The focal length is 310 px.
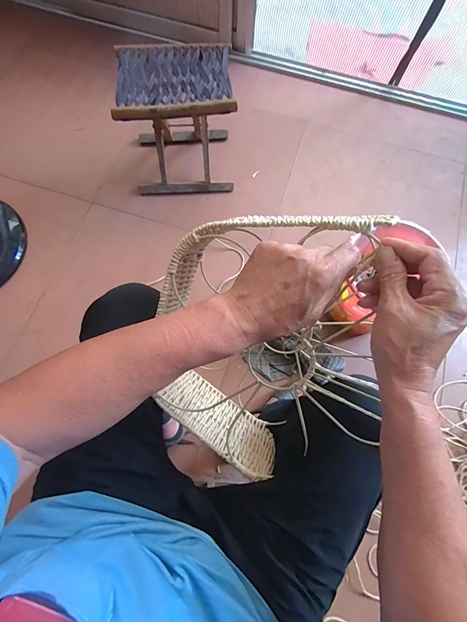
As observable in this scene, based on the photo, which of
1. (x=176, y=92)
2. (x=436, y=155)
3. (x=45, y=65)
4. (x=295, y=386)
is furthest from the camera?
(x=45, y=65)

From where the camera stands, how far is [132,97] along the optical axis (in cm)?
80.4

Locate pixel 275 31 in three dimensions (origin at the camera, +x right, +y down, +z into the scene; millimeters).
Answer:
(201, -1335, 1499)

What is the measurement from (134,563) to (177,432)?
1.594 feet

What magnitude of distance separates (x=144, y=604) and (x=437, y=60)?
2032 millimetres

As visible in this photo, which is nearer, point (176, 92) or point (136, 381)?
point (136, 381)

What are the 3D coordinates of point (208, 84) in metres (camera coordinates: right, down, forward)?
(-0.066, -0.592, 0.820)

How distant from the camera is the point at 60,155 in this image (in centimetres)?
128.2

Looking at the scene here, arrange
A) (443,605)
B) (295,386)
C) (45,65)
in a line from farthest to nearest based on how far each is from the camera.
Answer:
1. (45,65)
2. (295,386)
3. (443,605)

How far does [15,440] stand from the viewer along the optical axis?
25.8 cm

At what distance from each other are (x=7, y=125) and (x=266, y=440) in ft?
4.92

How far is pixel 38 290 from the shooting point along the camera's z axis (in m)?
0.93

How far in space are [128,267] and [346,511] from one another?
2.881 feet

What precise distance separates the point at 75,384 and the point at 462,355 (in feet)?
3.39

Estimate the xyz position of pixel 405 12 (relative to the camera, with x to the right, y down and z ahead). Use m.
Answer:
(0.715, -1.239, 1.306)

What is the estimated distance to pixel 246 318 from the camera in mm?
299

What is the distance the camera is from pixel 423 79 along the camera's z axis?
1471 mm

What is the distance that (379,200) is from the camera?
3.477ft

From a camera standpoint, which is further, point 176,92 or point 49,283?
point 49,283

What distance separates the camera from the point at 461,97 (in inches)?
54.63

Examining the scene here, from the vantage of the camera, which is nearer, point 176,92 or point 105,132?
point 176,92

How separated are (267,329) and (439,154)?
3.954 ft

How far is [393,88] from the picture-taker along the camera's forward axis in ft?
4.00
